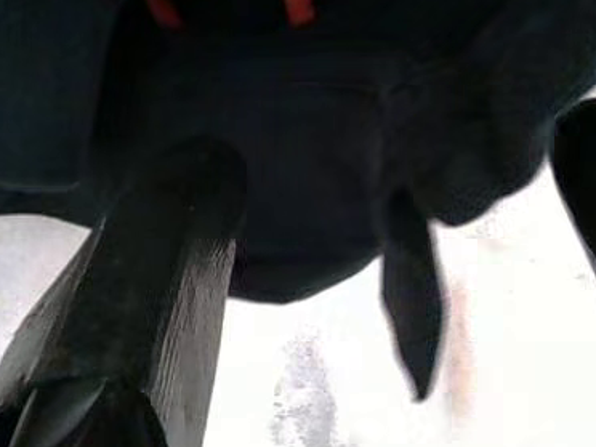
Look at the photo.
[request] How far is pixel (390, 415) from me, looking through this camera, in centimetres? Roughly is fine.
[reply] About 79 centimetres from the camera.
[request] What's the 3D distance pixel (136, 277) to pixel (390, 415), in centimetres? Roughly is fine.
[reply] roughly 77 centimetres
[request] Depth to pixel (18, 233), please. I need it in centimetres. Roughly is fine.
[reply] Around 66 centimetres.
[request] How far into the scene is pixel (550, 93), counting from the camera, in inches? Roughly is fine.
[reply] About 3 inches.
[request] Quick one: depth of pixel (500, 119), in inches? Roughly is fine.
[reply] Its depth is about 3 inches.
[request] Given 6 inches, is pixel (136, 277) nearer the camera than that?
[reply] yes
